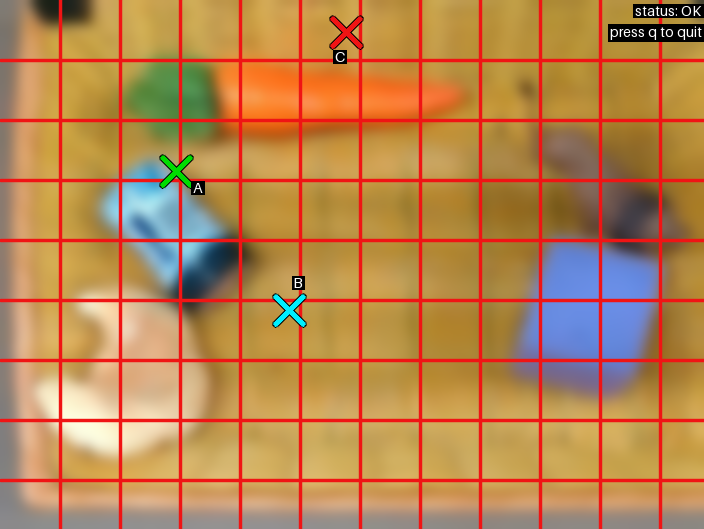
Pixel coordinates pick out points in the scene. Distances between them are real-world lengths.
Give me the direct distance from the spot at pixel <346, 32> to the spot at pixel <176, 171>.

4.9 inches

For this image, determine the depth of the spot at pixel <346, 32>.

23.0 inches

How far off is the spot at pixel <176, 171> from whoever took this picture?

23.4 inches

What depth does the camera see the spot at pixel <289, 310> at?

23.0 inches

